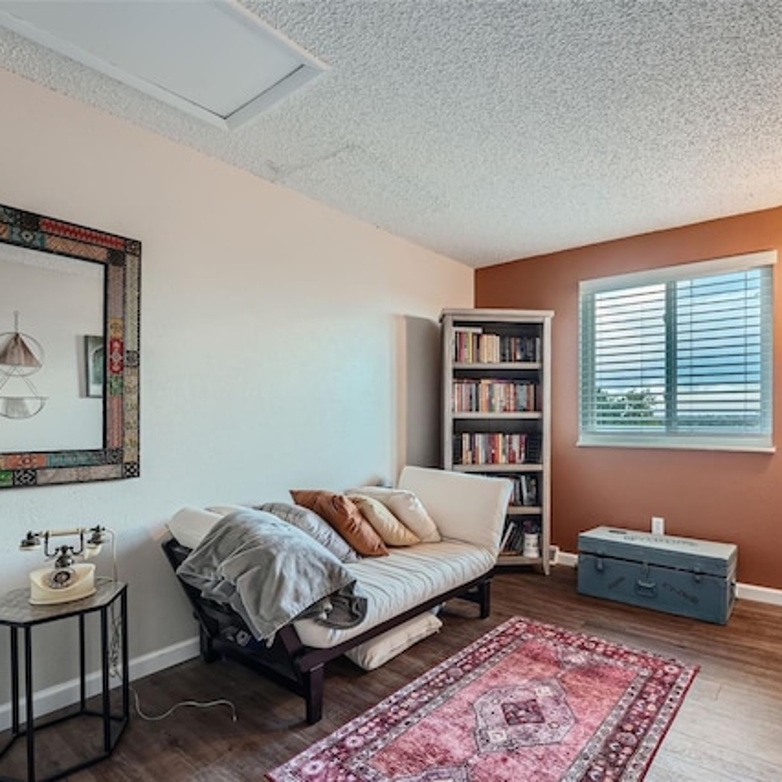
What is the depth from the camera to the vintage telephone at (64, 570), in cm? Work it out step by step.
Opposite edges: (22, 539), (109, 539)
Actual size parallel to the image plane ≈ 30.6 cm
Size in pixels = 109 - 22 = 87 px
Focal length ≈ 510 px
Distance = focal length * actual size / size in pixels = 510 * 30.6 / 87 = 179.4 cm
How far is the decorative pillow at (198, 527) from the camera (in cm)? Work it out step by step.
Opposite edges: (212, 509), (180, 545)
Actual size parallel to the image plane ≈ 20.4 cm
Size in pixels = sqrt((212 - 180)^2 + (545 - 509)^2) = 48 px
Distance = focal length * actual size / size in pixels = 510 * 20.4 / 48 = 216.8 cm
